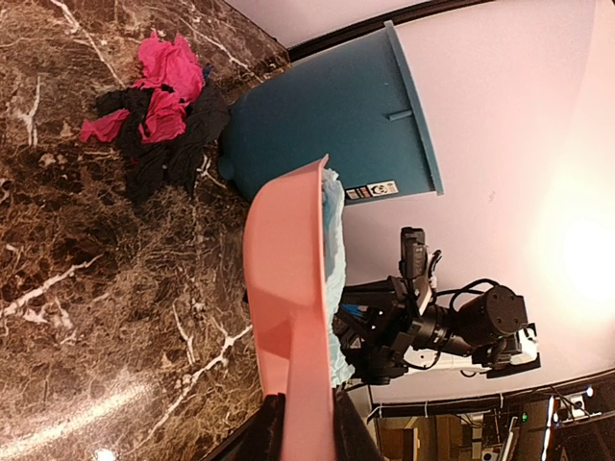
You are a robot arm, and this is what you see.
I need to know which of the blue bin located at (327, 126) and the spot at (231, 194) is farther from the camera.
The spot at (231, 194)
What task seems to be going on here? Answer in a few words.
Probably picking up laundry
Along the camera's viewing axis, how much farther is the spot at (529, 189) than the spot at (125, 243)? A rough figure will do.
~34 centimeters
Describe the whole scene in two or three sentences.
A gripper with black fingers holds a salmon-pink item above a dark brown floor with pale veins. A blue bin stands against a light wall, with a crumpled heap of bright pink and black cloth on the floor beside it. Black equipment with cables is on the right, and part of a cluttered area shows in the lower right corner.
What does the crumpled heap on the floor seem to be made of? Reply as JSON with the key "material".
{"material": "fabric"}
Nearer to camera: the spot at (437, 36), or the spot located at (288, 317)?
The spot located at (288, 317)
